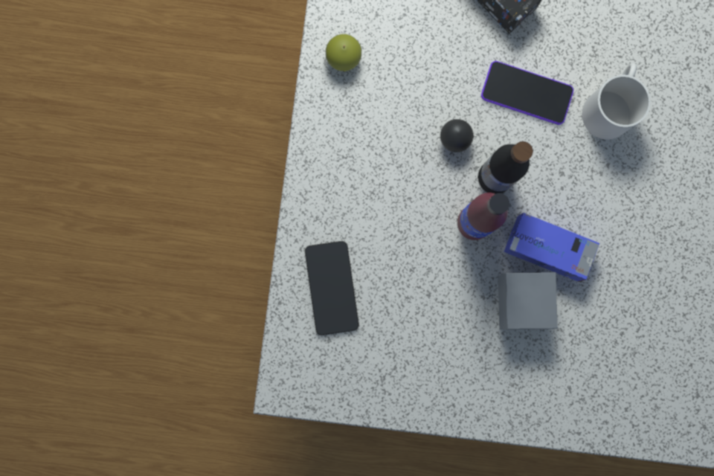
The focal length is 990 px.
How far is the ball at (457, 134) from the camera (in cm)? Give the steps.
Actual size ≈ 5.4 cm
Edge pixels: (457, 119), (457, 152)
Size in the image = 152 - 119 = 33 px
Depth = focal length · actual size / size in the image = 990 · 5.4 / 33 = 162.0 cm
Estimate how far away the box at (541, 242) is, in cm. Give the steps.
Actual size ≈ 14.1 cm
Edge pixels: (512, 231), (591, 263)
Size in the image = √((591 - 512)² + (263 - 231)²) = 85 px
Depth = focal length · actual size / size in the image = 990 · 14.1 / 85 = 164.2 cm
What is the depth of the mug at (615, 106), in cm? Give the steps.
Actual size ≈ 11.7 cm
Edge pixels: (586, 128), (644, 86)
Size in the image = √((644 - 586)² + (128 - 86)²) = 72 px
Depth = focal length · actual size / size in the image = 990 · 11.7 / 72 = 160.9 cm
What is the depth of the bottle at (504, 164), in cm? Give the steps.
Actual size ≈ 5.8 cm
Edge pixels: (493, 153), (519, 179)
Size in the image = √((519 - 493)² + (179 - 153)²) = 37 px
Depth = focal length · actual size / size in the image = 990 · 5.8 / 37 = 155.2 cm
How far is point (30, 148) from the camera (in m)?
2.343
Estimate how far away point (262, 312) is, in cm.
232.4
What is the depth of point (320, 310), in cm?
164.5
